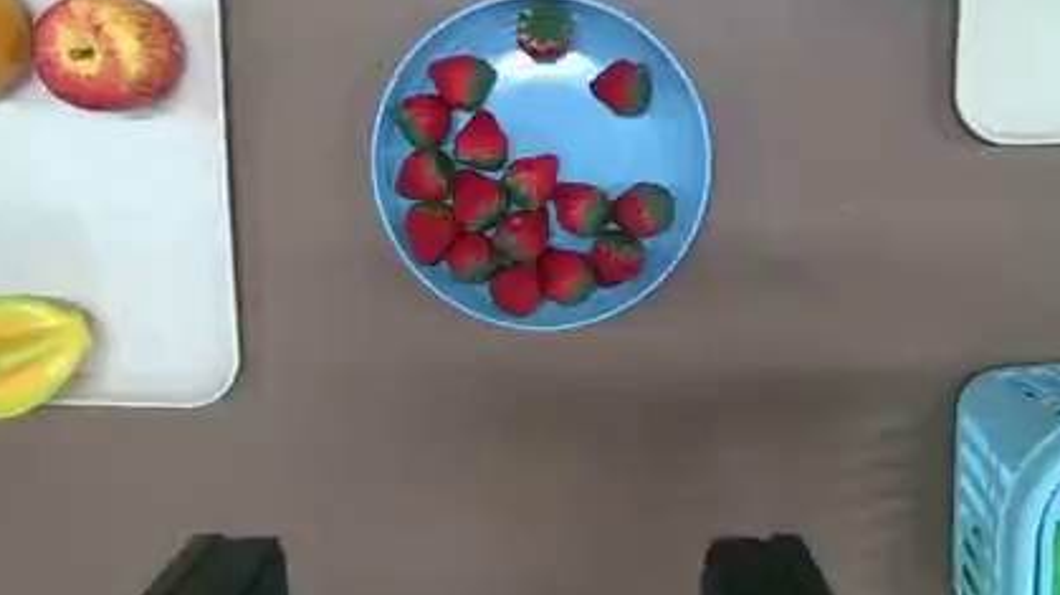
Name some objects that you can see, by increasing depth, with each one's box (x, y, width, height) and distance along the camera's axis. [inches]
- red strawberry: [428, 56, 68, 53]; 22.0 in
- red strawberry: [397, 94, 56, 55]; 22.1 in
- red strawberry: [455, 109, 53, 61]; 22.2 in
- red strawberry: [552, 182, 58, 53]; 22.3 in
- red strawberry: [503, 154, 56, 56]; 22.3 in
- red strawberry: [589, 61, 61, 55]; 22.3 in
- red strawberry: [395, 149, 58, 54]; 22.3 in
- red strawberry: [453, 170, 53, 60]; 22.5 in
- red strawberry: [612, 182, 63, 56]; 22.5 in
- red strawberry: [589, 230, 56, 56]; 22.6 in
- red strawberry: [493, 210, 56, 53]; 22.6 in
- red strawberry: [405, 203, 53, 63]; 22.7 in
- red strawberry: [536, 248, 61, 58]; 22.8 in
- red strawberry: [491, 263, 53, 53]; 22.8 in

